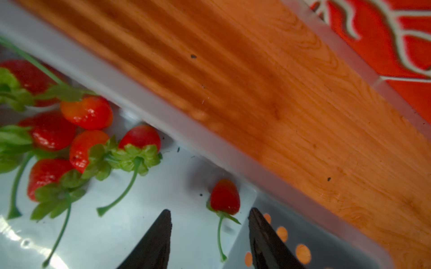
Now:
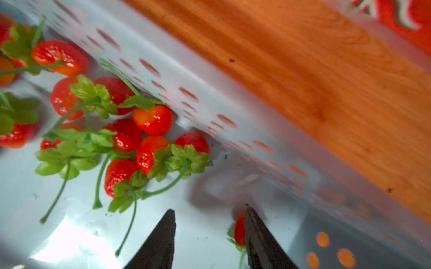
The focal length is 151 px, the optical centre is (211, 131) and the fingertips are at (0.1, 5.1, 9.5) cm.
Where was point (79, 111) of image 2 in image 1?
out of view
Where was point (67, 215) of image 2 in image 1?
out of view
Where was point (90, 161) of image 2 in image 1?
[5, 162]
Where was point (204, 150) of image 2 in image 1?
[156, 144]
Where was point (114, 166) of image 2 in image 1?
[38, 168]
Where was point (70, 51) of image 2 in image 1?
out of view
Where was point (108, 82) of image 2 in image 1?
[16, 66]
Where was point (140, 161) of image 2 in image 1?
[73, 160]
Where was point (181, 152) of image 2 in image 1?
[130, 148]
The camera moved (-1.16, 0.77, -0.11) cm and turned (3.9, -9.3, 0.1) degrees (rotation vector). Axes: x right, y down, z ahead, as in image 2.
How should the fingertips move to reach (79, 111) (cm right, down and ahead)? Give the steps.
In image 1: out of view, so can't triangulate
Depth by eye ≈ 9.8 cm
Right of the camera = (x - centre x) × depth / focal length = (79 - 211) × 9.8 / 151 = -8.6 cm
Down from the camera = (y - centre y) × depth / focal length = (111 - 131) × 9.8 / 151 = -1.3 cm
Offset = (right, down, depth) - fingertips = (-8.6, -1.3, 9.8) - (0.1, 5.1, 9.5) = (-8.7, -6.4, 0.3) cm
Between the fingers? no
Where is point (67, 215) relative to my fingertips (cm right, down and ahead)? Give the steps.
In image 1: out of view, so can't triangulate
Depth by eye ≈ 10.6 cm
Right of the camera ≈ -10.1 cm
Down from the camera ≈ 5.5 cm
Offset = (right, down, depth) - fingertips = (-10.1, 5.5, 10.6) - (0.1, 5.1, 9.5) = (-10.2, 0.4, 1.1) cm
Between the fingers? no
